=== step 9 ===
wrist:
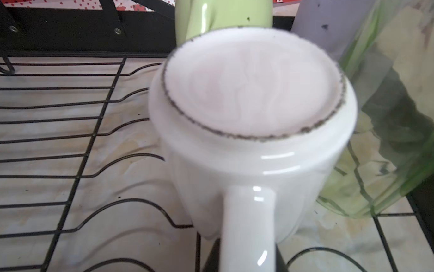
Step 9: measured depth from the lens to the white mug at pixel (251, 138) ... 59 millimetres
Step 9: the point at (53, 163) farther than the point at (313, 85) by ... 119 millimetres
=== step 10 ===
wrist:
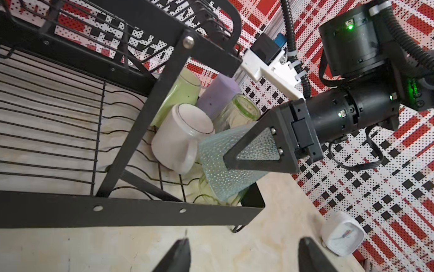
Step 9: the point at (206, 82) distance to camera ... 71 millimetres
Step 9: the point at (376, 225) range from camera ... 150 millimetres
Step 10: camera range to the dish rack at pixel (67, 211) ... 233 millimetres
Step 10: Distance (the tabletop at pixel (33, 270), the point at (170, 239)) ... 141 millimetres
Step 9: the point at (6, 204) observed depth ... 172 millimetres
